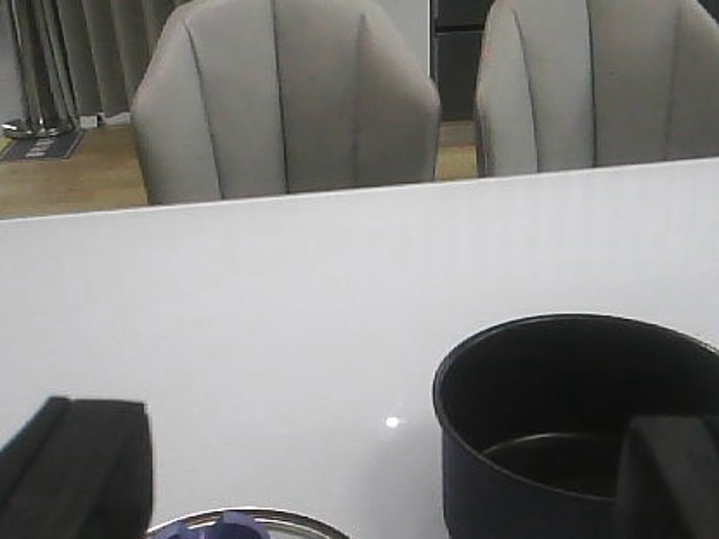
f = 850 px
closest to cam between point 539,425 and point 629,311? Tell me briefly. Between point 629,311 and point 539,425, the nearer to the camera turns out to be point 539,425.
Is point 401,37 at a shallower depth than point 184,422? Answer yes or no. no
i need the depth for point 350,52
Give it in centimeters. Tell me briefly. The z-distance from the camera to point 350,52 is 138.9 cm.
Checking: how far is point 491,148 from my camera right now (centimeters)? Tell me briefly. The distance from the camera to point 491,148 is 134.6 cm.
